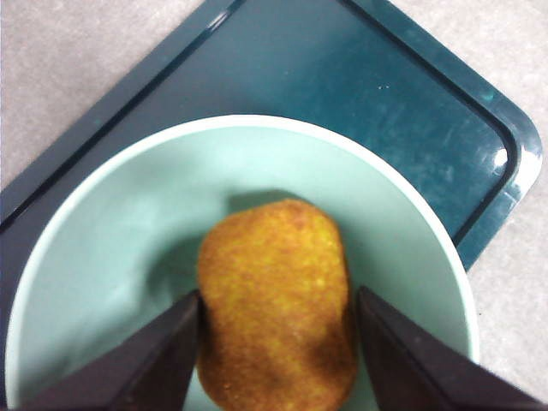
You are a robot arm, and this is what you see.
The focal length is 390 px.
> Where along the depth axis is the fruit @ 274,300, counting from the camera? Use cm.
10.8 cm
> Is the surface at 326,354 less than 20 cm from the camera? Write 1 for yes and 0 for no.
1
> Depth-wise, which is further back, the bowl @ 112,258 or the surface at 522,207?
the surface at 522,207
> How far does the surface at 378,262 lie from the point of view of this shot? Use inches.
5.2 in
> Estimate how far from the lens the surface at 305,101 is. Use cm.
17.7 cm
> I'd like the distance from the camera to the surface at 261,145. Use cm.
12.3 cm
